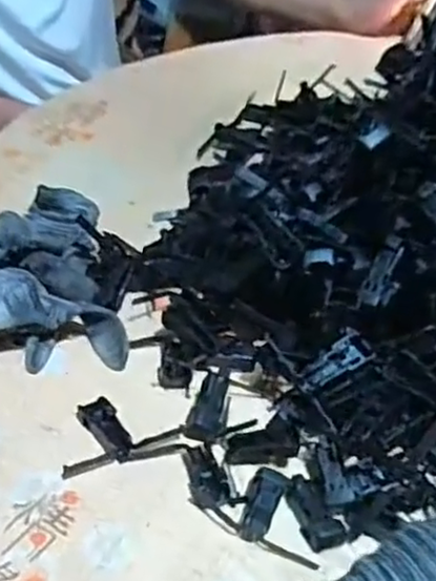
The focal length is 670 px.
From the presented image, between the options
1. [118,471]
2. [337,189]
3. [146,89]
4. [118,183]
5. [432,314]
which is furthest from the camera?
[146,89]

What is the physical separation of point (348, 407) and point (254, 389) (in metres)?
0.08

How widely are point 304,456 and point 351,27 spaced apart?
79.7 cm

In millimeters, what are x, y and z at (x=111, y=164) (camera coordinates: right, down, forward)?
(-110, -123, 719)

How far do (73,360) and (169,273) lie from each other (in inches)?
4.59

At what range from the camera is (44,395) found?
0.45 m

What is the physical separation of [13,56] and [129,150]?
0.63 meters

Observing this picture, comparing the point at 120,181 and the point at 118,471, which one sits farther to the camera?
the point at 120,181

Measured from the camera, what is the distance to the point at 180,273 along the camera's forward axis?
55.2 centimetres

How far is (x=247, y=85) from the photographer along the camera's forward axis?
87.8 cm

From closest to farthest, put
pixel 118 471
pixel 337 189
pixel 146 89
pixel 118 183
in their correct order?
pixel 118 471, pixel 337 189, pixel 118 183, pixel 146 89

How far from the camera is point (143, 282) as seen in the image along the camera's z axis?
1.798 ft

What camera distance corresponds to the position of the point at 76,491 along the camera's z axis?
394 millimetres

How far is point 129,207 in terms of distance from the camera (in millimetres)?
658

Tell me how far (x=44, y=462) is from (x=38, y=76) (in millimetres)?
1022

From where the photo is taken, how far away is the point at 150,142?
75.5cm

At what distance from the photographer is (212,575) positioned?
360mm

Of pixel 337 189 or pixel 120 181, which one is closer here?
pixel 337 189

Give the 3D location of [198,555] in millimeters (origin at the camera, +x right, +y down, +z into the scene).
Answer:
(-10, 153, 369)

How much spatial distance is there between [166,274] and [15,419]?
0.18 m

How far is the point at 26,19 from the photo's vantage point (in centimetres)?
123.3

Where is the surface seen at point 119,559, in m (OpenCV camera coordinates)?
(-0.055, 0.153, 0.359)
